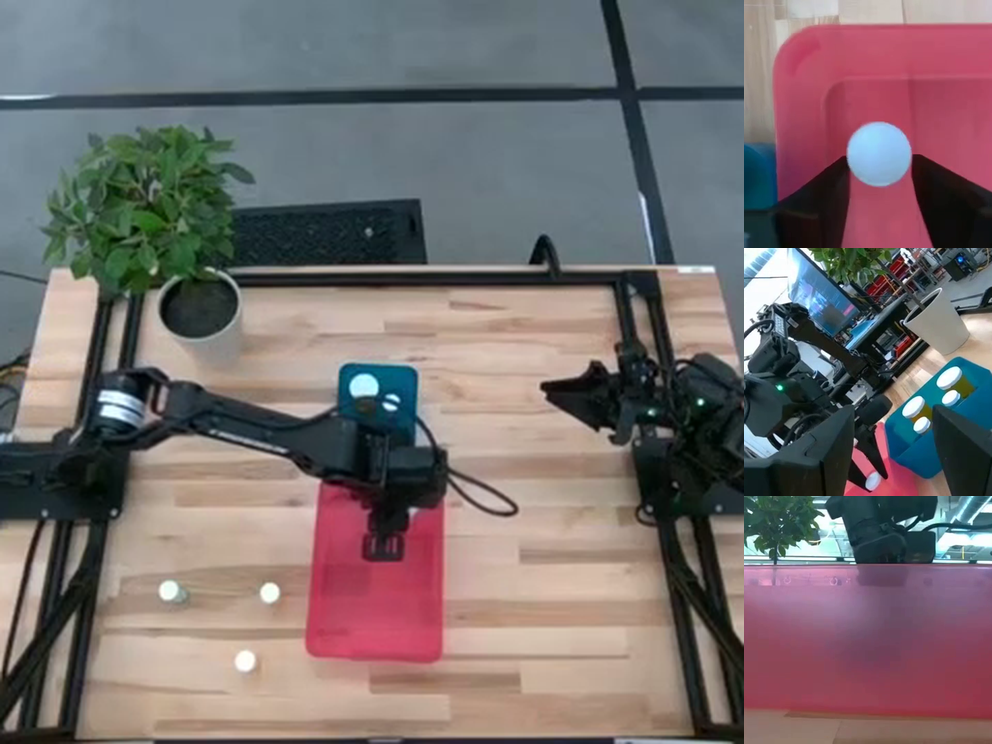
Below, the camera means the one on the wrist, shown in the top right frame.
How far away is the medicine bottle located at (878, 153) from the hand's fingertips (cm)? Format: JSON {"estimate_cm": 2.2}
